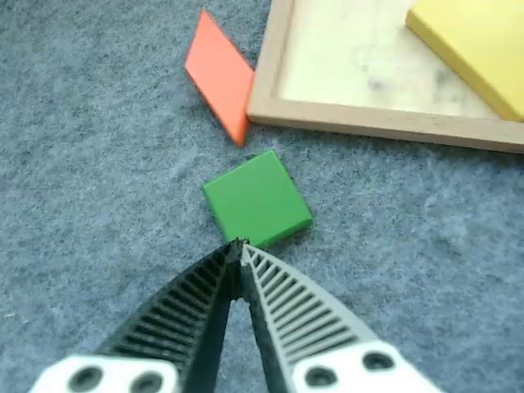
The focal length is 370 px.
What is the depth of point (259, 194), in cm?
15.2
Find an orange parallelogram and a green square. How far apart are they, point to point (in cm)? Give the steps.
Orange parallelogram: pixel (219, 75), depth: about 17.1 cm
Green square: pixel (258, 199), depth: about 15.1 cm
Offset in the image plane: about 6.0 cm
Depth offset = 17.1 - 15.1 = 2.0 cm
Distance = sqrt(offset in the image plane^2 + depth offset^2) = sqrt(6.0^2 + 2.0^2) = 6.3 cm
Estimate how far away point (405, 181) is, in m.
0.152
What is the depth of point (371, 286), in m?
0.143
